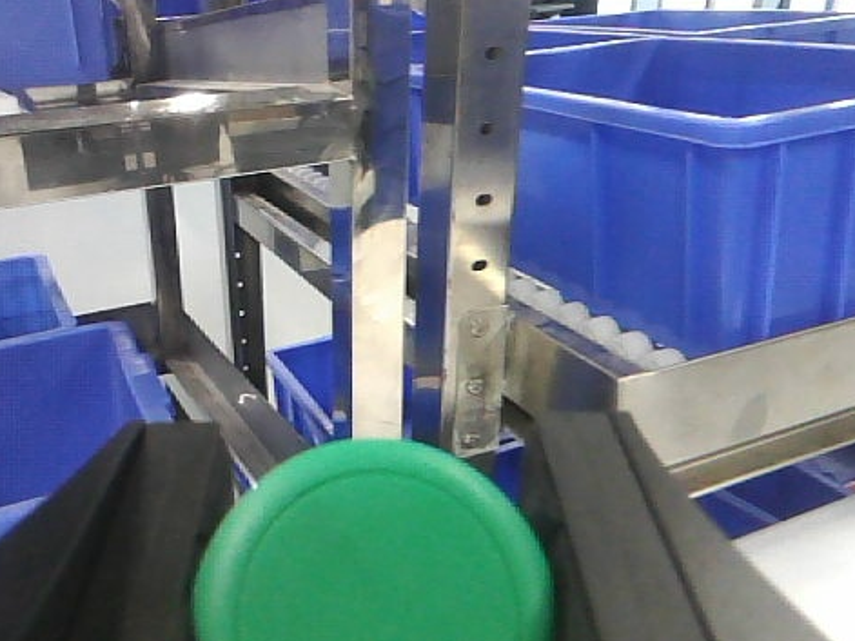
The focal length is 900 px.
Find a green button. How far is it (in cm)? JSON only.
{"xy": [374, 583], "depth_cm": 8.9}
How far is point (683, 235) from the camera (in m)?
0.573
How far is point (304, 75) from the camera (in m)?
0.639
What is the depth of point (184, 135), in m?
0.458
